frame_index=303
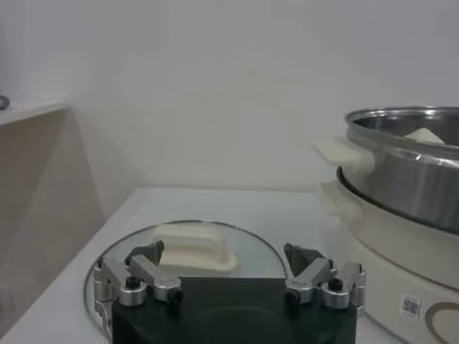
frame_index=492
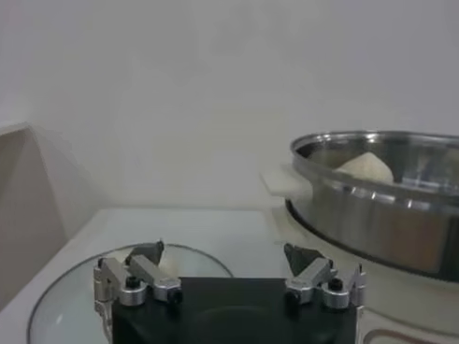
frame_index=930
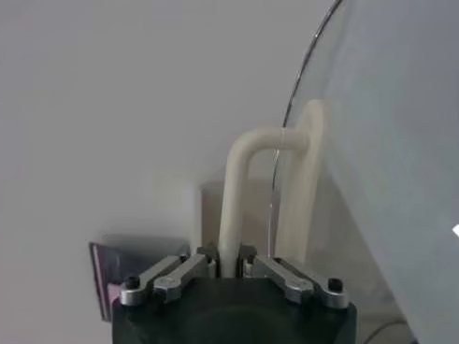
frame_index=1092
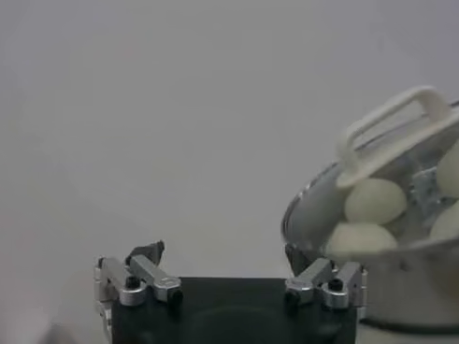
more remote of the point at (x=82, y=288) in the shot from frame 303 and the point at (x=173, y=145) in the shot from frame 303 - the point at (x=173, y=145) in the shot from frame 303
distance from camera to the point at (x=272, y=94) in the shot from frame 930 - 21.5 inches
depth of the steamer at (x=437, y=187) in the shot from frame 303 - 10.6 inches
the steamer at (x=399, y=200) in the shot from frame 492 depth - 10.1 inches
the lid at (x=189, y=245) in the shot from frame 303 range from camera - 16.2 inches
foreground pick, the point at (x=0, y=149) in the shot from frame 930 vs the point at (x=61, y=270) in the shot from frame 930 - the point at (x=0, y=149) in the shot from frame 930
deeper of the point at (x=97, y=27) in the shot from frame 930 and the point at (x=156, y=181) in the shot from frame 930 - the point at (x=156, y=181) in the shot from frame 930
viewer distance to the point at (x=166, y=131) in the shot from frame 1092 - 21.6 inches
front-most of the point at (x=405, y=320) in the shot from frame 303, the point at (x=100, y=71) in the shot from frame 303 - the point at (x=405, y=320) in the shot from frame 303
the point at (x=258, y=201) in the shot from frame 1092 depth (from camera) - 22.7 inches
